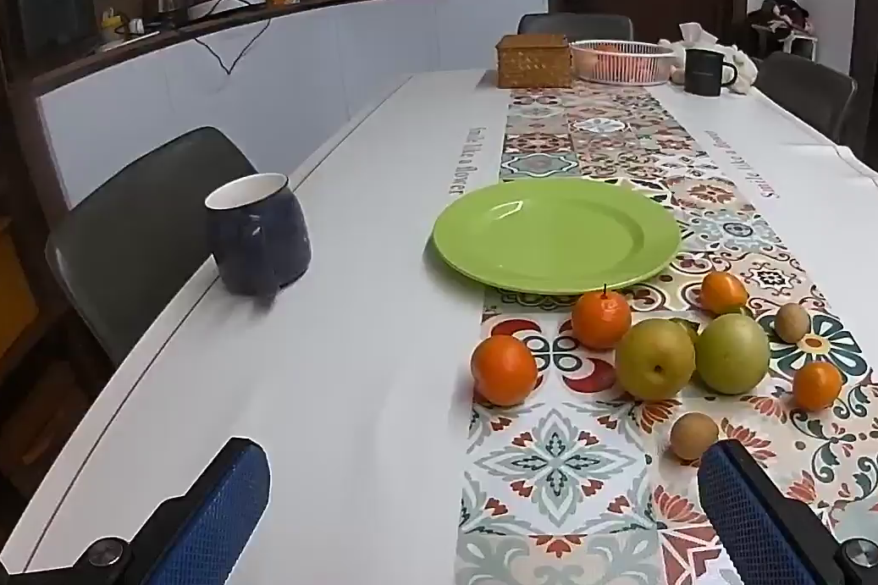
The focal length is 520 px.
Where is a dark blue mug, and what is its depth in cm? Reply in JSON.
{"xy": [256, 226], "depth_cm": 39.5}
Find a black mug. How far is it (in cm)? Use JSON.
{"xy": [708, 65], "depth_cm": 97.7}
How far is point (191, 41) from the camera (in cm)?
105.8
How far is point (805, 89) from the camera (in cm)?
89.6
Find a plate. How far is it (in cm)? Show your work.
Position in the image: (524, 234)
Edge pixels: (433, 236), (679, 236)
Size in pixels = 679 - 433 = 246 px
Real size ≈ 22.1 cm
Depth = focal length * real size / size in pixels = 520 * 22.1 / 246 = 46.7 cm
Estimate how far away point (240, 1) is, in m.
1.232
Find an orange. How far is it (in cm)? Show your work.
Position in the image: (500, 363)
Edge pixels: (503, 334), (503, 405)
Size in pixels = 405 - 334 = 71 px
Real size ≈ 4.2 cm
Depth = focal length * real size / size in pixels = 520 * 4.2 / 71 = 30.8 cm
